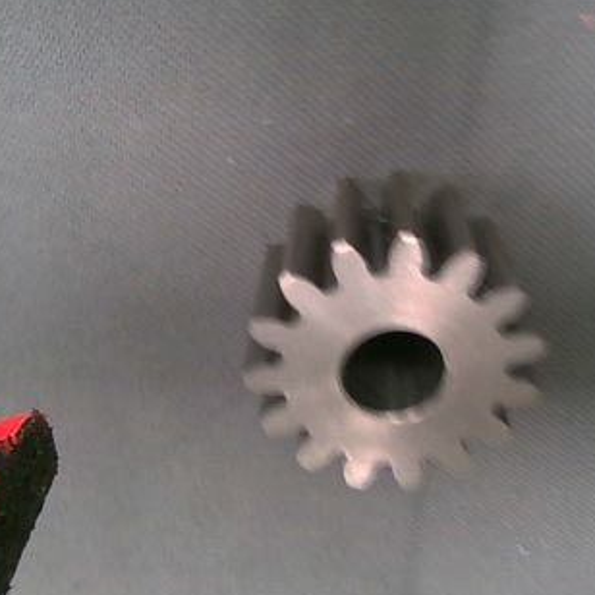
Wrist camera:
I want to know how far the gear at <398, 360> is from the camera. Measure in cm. roughly 11.1cm
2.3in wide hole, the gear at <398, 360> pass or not yes
